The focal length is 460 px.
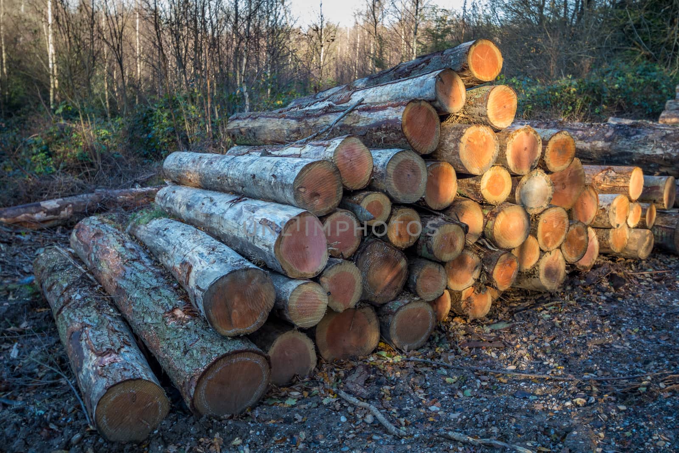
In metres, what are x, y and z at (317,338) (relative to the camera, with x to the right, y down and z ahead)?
(-0.18, 0.91, 3.74)

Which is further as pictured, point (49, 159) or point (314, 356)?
point (49, 159)

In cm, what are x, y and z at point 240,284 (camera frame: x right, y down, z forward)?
(-66, 39, 309)

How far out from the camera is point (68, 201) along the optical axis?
24.1 ft

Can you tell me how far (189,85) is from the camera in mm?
10469

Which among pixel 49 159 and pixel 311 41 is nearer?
pixel 49 159

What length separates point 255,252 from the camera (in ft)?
11.5

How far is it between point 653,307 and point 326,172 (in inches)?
135

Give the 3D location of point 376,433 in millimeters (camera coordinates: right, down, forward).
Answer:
(232, 1309, 2906)

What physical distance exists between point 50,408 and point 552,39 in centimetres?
1294

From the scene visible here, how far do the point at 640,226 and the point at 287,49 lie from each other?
892cm

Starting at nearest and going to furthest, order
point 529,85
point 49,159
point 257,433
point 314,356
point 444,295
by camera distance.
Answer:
point 257,433 < point 314,356 < point 444,295 < point 49,159 < point 529,85

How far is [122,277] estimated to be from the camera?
13.2 ft

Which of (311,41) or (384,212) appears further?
(311,41)

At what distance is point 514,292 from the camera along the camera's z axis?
5.00m

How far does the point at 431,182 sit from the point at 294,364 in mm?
1930

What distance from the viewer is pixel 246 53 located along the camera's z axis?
9961 millimetres

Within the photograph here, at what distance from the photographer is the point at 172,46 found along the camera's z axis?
396 inches

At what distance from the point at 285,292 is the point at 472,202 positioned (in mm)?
2012

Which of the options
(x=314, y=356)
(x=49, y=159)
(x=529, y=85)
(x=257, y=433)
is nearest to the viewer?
(x=257, y=433)

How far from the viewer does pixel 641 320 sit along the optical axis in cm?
417

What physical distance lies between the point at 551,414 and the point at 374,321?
1495 millimetres

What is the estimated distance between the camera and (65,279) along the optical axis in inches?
177
